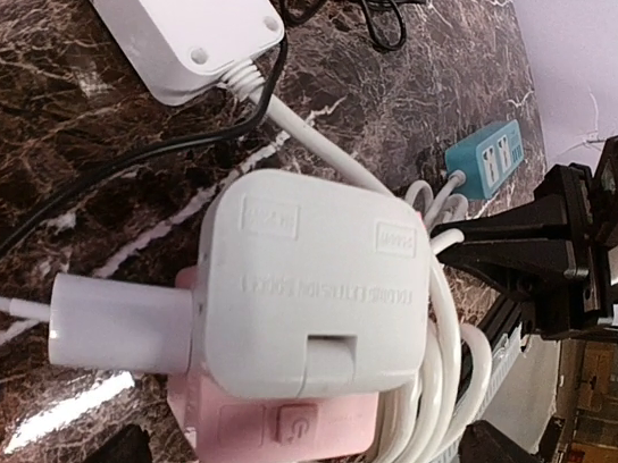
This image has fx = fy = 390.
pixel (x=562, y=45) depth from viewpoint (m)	0.569
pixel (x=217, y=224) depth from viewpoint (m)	0.086
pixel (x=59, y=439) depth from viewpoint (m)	0.118
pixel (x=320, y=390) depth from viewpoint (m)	0.092
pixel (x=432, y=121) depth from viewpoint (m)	0.309
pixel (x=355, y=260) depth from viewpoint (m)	0.100
